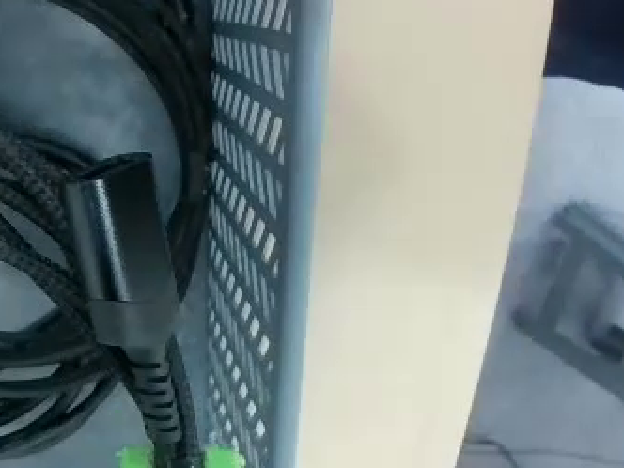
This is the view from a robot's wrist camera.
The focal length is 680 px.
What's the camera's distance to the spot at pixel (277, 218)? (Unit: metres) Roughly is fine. around 0.20 m
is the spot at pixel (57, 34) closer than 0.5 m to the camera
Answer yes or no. yes
